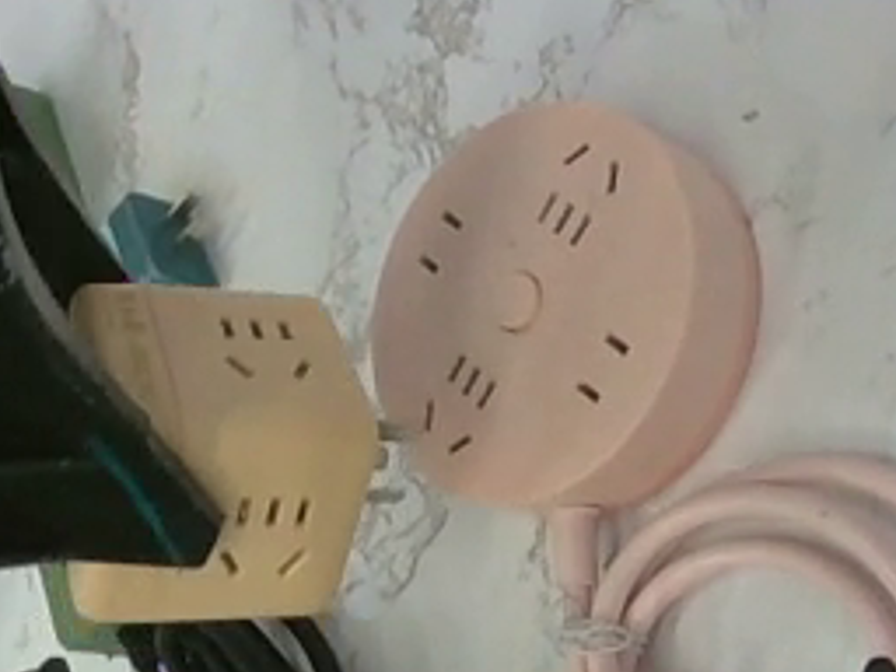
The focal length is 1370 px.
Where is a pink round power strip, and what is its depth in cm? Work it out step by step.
Pixel: (568, 288)
Endpoints: (519, 506), (617, 112)
Span in pixels = √((617 - 519)² + (506 - 112)²) = 406 px
True span ≈ 9.5 cm
Depth = focal length · true span / span in pixels = 1370 · 9.5 / 406 = 32.1 cm
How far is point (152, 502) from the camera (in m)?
0.257
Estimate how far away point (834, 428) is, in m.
0.304
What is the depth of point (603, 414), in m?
0.310
